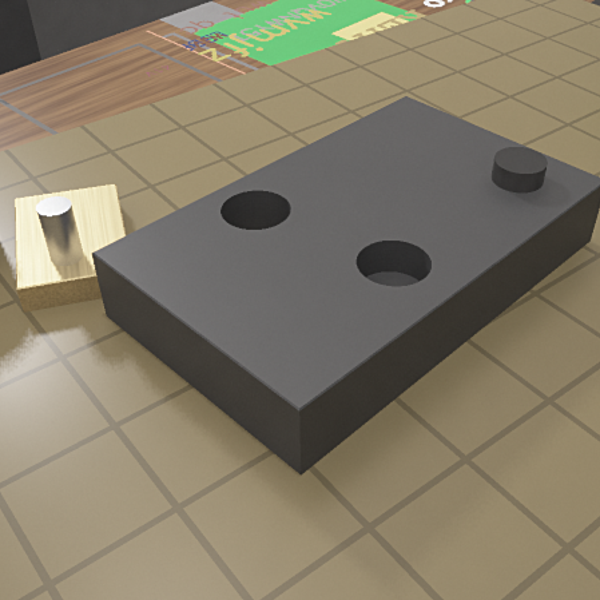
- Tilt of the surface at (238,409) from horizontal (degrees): 90 degrees
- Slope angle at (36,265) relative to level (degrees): 0 degrees
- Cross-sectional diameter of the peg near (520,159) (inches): 0.8 in
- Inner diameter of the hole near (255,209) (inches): 1.1 in
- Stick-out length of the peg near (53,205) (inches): 0.9 in
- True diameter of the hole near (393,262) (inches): 1.1 in
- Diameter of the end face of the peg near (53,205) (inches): 0.5 in
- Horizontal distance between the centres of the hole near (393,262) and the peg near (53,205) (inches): 5.1 in
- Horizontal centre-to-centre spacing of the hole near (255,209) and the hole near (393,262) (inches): 2.4 in
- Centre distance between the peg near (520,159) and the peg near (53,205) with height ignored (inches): 7.2 in
